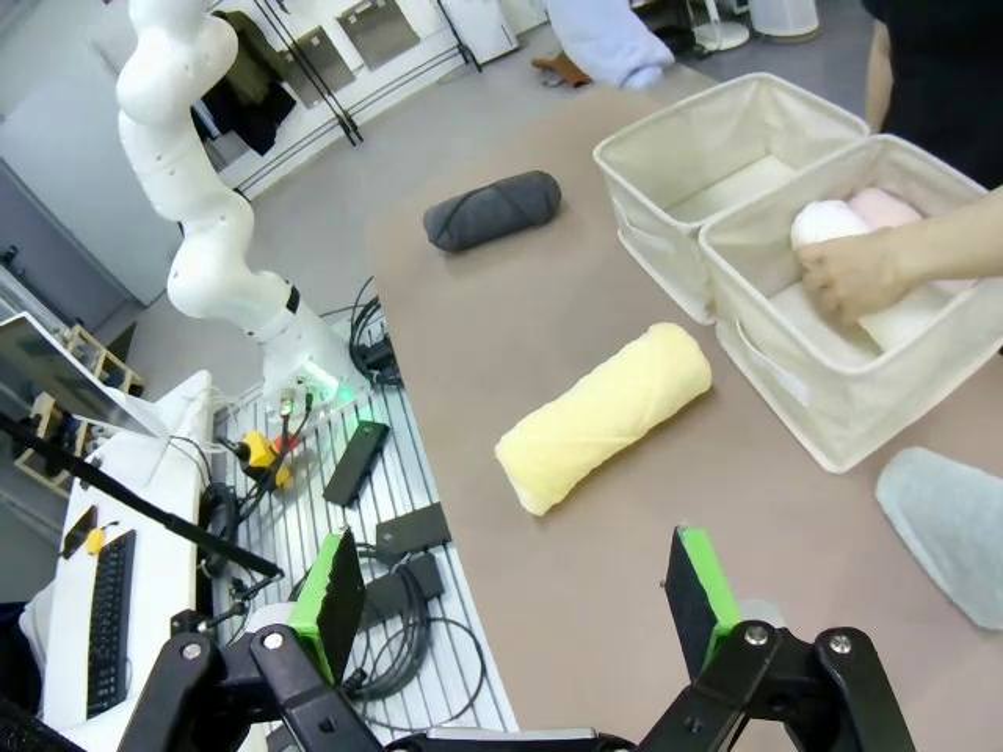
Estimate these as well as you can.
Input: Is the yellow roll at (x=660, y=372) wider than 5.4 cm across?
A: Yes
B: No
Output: A
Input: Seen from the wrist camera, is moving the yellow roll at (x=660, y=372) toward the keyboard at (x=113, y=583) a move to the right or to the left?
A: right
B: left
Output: B
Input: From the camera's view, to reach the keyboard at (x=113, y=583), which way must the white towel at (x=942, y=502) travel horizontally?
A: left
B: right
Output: A
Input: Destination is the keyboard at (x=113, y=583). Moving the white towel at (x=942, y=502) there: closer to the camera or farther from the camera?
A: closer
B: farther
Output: B
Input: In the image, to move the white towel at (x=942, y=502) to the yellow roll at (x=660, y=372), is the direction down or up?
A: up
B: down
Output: A
